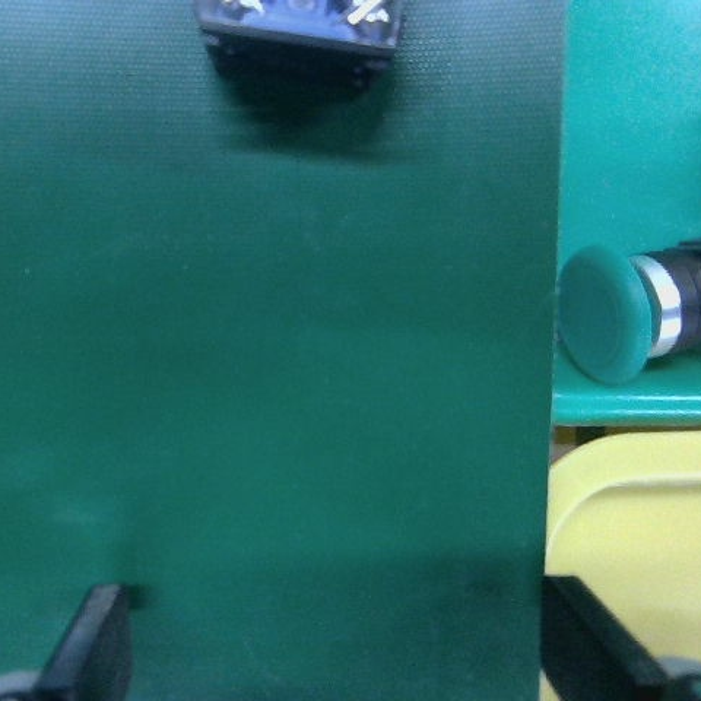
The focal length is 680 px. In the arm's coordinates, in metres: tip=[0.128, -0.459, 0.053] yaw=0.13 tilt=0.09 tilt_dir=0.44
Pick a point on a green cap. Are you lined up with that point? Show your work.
Green cap: at (606, 324)
Going straight down, the gripper lands at: (330, 595)
Offset right in the picture ≈ 0.080 m
Offset up in the picture ≈ 0.061 m
Picture right, in the arm's axes = (cos(yaw), sin(yaw)) = (cos(0.13), sin(0.13)) = (0.992, 0.130)
Picture up, in the arm's axes = (-sin(yaw), cos(yaw)) = (-0.130, 0.992)
Move = offset right * picture right + offset up * picture up = 0.080 * (0.992, 0.130) + 0.061 * (-0.130, 0.992) = (0.071, 0.071) m
Goal = tip + move = (0.128, -0.459) + (0.071, 0.071) = (0.199, -0.388) m
Length of the move = sqrt(0.071^2 + 0.071^2) = 0.100 m
Lined up (within 0.02 m)? 0.100 >= 0.02, so no
